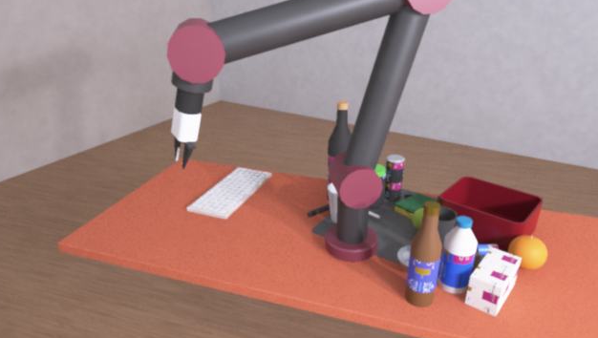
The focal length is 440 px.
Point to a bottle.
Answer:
[458, 257]

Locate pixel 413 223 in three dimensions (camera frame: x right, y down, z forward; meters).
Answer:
(0.305, 0.147, 1.170)

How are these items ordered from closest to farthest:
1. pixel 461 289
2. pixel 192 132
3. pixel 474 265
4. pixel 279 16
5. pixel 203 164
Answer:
pixel 279 16
pixel 192 132
pixel 461 289
pixel 474 265
pixel 203 164

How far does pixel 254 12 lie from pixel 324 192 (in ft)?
2.27

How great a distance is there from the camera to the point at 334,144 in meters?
1.24

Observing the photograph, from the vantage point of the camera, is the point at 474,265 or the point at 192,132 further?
the point at 474,265

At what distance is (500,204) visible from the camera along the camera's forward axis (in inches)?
48.43

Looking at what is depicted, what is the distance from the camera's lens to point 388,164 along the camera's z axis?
1279 mm

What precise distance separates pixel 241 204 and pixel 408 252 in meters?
0.52

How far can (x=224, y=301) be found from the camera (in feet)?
6.96

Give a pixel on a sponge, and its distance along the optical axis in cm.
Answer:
(412,204), 125.1 cm

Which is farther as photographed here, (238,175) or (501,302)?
(238,175)

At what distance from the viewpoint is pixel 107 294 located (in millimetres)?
2177

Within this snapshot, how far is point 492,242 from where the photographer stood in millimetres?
1091

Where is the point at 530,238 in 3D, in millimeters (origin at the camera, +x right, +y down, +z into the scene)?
(533, 160, 1004)

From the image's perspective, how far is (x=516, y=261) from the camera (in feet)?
3.05

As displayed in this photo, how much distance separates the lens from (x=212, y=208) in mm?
1265

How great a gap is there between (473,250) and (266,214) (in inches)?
22.87

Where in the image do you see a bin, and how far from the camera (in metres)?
(495, 205), 1.241 metres

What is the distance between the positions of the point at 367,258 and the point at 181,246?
18.54 inches

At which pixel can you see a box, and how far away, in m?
(492, 281), 0.870 m
